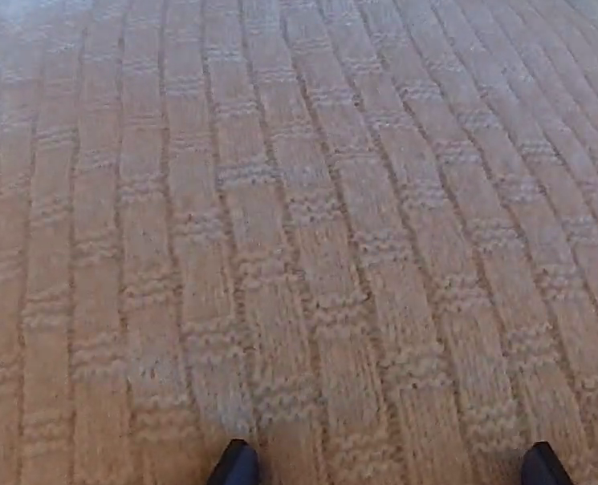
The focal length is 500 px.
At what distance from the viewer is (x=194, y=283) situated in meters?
0.128

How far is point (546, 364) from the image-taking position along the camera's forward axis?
0.114 metres

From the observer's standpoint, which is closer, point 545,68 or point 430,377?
point 430,377

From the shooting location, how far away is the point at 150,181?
0.496ft

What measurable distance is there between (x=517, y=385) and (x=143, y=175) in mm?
126

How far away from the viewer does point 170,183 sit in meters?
0.150

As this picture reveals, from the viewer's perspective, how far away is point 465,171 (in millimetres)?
153

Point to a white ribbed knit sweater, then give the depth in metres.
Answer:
[327,241], 0.134 metres

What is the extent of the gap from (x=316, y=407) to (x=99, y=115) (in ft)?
0.443

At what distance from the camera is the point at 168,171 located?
15.3 cm

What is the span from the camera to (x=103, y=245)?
13.6 cm

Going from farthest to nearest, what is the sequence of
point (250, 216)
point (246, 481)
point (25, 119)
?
point (25, 119) → point (250, 216) → point (246, 481)

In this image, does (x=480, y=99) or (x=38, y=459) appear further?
(x=480, y=99)

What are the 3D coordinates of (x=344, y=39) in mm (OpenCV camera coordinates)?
(15, -84, 191)

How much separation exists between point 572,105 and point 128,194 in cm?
17.6

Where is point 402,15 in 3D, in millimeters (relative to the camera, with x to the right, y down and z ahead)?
(42, -105, 206)

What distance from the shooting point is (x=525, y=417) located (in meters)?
0.105

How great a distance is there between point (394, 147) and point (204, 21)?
0.363 feet
